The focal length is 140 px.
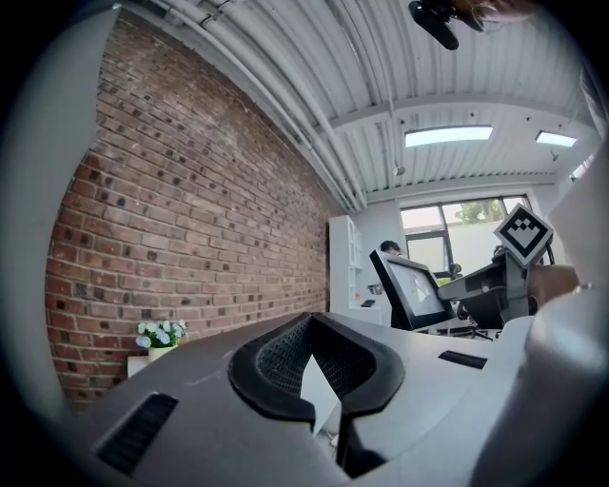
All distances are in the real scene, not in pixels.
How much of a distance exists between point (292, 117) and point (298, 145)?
0.352 m

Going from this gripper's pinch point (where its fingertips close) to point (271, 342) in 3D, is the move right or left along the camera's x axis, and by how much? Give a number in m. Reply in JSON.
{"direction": "left", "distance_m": 0.026}

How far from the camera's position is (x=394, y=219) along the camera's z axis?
248.2 cm

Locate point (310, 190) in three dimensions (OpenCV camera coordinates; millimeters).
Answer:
(51, -621, 1652)

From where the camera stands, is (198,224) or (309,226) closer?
(198,224)

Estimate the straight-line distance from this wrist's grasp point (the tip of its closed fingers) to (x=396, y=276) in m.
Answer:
0.115

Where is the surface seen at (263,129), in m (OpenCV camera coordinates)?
(-0.367, -0.965, 1.018)

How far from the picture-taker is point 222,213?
2.336 feet

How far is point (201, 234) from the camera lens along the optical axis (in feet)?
1.992

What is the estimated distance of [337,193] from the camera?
7.849 ft

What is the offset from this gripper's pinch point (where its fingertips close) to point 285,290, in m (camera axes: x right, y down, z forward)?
(-0.169, 0.322, 0.992)

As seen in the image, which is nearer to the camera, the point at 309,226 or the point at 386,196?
the point at 309,226

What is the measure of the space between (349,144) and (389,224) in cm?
160.6

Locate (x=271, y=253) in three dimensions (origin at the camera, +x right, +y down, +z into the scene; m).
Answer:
(-0.248, 0.075, 1.016)

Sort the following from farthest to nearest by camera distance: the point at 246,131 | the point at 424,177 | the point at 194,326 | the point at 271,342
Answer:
the point at 424,177 > the point at 246,131 > the point at 194,326 > the point at 271,342

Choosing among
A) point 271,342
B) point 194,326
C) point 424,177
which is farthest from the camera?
point 424,177

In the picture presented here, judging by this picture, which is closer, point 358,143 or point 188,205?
point 188,205

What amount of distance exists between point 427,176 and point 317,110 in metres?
2.498

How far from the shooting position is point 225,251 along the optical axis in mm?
710

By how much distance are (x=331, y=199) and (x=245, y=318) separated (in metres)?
2.054

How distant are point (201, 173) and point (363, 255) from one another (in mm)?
2569

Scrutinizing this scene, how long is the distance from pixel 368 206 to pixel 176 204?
2.990 metres

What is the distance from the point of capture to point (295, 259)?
1.261 m

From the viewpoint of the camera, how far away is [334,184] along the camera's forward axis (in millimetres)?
2073

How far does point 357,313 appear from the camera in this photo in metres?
1.461

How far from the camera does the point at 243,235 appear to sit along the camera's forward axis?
32.44 inches

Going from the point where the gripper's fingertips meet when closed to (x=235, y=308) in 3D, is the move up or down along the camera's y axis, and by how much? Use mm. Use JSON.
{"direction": "down", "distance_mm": 313}
